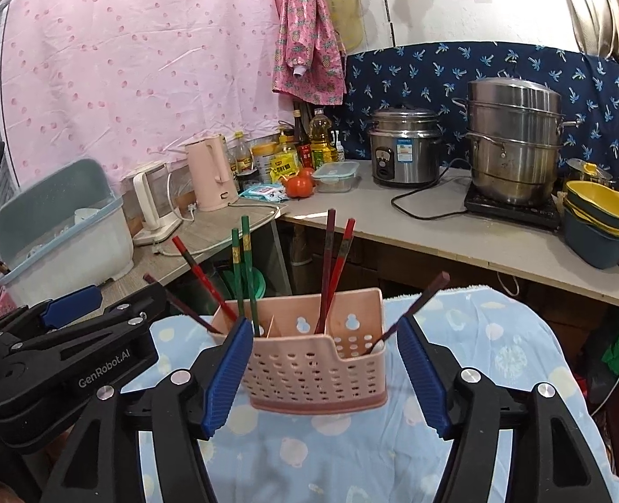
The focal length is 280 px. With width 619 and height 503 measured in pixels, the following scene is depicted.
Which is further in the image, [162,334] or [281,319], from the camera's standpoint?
[162,334]

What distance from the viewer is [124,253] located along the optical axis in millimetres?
581

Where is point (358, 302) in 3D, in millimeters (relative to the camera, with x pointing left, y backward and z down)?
(-53, -296, 55)

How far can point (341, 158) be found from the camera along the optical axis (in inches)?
46.36

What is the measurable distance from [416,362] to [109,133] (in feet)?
3.115

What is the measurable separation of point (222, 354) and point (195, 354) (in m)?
0.383

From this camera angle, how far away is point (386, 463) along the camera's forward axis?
0.234 m

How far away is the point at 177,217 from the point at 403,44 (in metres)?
1.117

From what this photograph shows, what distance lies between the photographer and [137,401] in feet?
0.222

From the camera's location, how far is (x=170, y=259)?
636 millimetres

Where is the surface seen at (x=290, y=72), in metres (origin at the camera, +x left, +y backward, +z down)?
(0.088, -0.970, -0.735)

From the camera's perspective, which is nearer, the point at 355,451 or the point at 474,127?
the point at 355,451

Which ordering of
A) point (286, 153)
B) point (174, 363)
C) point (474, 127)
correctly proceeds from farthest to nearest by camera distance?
point (286, 153) > point (474, 127) > point (174, 363)

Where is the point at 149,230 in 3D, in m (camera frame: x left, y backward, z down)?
(0.501, -0.764, -0.064)

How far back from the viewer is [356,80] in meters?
1.036

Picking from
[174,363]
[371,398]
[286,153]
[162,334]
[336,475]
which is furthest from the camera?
[286,153]

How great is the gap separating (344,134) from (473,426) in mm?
1380

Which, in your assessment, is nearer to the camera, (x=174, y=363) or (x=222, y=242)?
(x=174, y=363)

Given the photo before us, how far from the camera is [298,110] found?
1.063 m

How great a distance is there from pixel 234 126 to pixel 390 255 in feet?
2.625

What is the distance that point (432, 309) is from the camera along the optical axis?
41.5cm

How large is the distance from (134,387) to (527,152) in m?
0.937

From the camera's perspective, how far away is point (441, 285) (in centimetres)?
19.4
